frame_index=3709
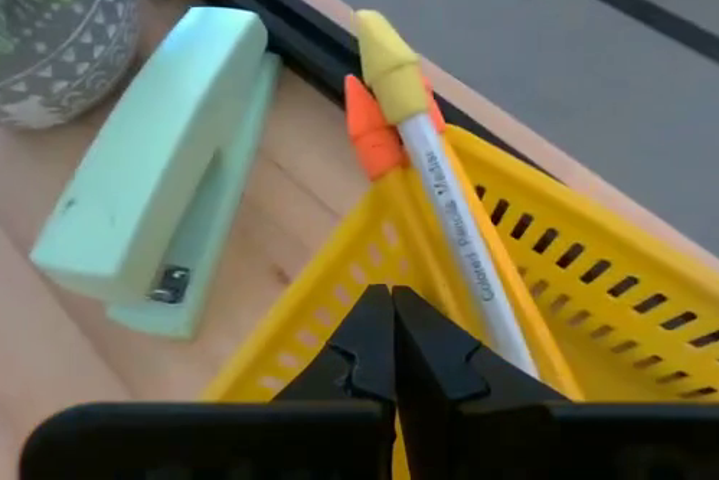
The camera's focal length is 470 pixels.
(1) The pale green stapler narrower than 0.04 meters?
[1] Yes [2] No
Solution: 2
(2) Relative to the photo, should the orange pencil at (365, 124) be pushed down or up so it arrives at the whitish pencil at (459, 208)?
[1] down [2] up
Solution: 1
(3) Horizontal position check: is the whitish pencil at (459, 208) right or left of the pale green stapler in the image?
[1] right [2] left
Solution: 1
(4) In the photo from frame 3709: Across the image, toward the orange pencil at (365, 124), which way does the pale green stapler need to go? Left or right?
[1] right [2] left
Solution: 1
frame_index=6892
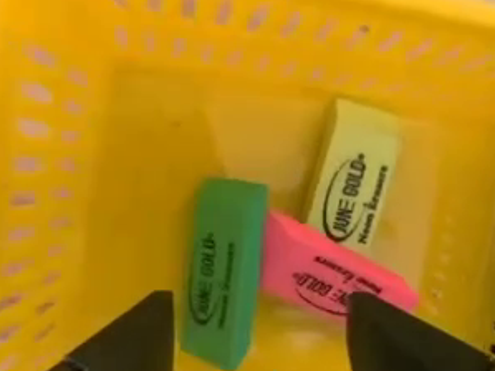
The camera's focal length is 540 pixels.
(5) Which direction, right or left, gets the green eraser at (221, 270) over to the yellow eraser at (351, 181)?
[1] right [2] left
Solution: 1
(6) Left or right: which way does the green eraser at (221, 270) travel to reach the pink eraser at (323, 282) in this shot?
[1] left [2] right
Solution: 2
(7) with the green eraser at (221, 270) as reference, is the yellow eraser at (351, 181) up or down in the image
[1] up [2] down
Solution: 1
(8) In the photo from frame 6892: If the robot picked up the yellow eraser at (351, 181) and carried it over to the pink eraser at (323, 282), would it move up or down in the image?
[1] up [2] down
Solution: 2
